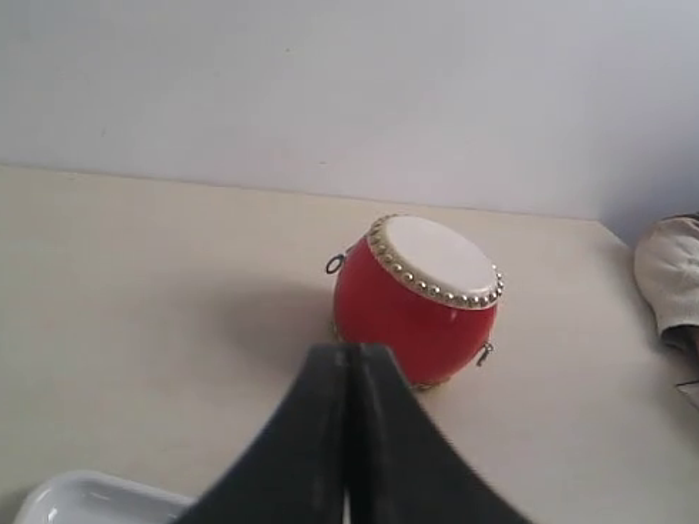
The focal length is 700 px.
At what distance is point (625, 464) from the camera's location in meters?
0.624

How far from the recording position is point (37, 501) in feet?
1.261

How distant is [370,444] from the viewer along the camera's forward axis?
0.088 metres

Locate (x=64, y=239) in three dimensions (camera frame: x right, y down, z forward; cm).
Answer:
(-23.2, -1.9, 57.5)

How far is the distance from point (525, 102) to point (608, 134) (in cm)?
16.8

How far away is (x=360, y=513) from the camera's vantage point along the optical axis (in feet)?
0.305

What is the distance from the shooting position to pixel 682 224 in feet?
3.111

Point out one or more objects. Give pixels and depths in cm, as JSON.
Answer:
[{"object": "drum", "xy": [415, 297], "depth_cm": 53.7}]

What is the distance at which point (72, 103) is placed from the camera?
0.617 m

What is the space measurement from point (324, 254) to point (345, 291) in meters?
0.133

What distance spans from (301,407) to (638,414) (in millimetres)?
676

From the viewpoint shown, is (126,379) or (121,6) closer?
(126,379)

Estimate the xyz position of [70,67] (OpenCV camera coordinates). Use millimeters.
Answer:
(-240, -167, 596)

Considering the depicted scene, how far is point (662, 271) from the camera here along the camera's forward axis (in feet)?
2.941

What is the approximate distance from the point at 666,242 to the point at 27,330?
783mm

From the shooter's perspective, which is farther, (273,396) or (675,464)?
(675,464)

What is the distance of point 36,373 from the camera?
0.460 metres

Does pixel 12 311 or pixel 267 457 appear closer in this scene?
pixel 267 457
